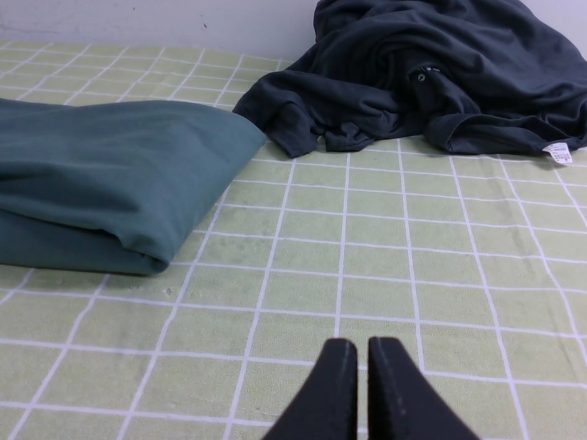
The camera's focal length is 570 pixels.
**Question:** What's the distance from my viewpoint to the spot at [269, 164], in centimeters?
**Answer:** 49.5

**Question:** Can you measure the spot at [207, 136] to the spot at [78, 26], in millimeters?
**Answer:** 393

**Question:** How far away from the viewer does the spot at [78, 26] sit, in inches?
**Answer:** 28.7

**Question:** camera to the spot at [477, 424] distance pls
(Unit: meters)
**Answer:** 0.270

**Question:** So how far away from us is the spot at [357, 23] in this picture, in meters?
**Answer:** 0.538

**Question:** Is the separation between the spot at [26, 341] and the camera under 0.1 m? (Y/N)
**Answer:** N

